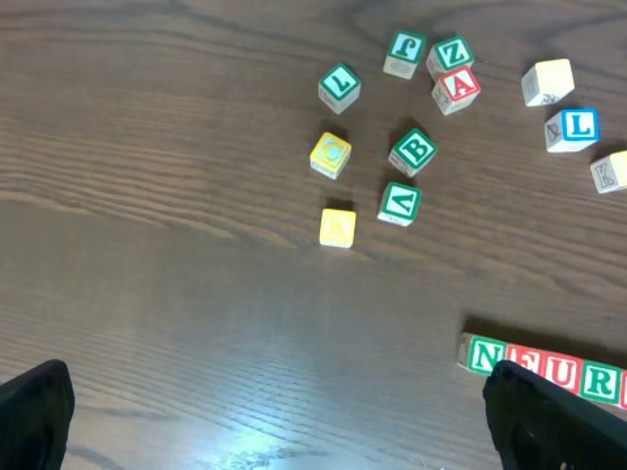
1. Tell me which way, left or right, the TCP should go for the yellow-topped cube near <331, 152>.
right
2. Tell me which way, left or right, the TCP should go for the block near <549, 78>.
right
3. Tell me which way, left or right, the TCP should go for the wooden cube near <621, 170>.
right
4. The yellow-topped cube near <331, 152> — depth? Round it. Don't use digits.
forty centimetres
